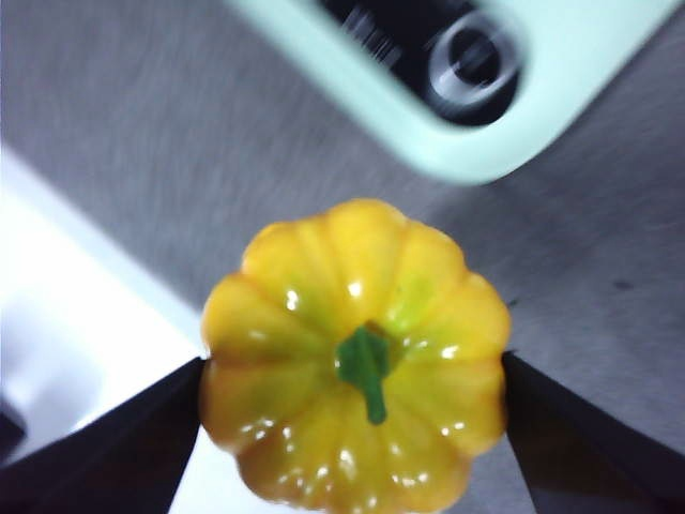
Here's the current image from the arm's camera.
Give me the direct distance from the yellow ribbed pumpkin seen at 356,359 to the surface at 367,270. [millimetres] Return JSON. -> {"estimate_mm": 19}
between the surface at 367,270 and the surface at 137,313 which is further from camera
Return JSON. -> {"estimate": "surface at 137,313"}
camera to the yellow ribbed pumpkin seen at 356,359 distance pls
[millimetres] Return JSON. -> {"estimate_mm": 96}
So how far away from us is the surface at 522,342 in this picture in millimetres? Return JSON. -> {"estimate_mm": 284}
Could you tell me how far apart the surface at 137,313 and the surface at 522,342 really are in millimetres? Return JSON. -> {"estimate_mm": 232}
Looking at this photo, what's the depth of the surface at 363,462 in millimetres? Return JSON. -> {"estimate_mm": 95}
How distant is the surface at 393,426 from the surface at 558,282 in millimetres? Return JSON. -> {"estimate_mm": 215}
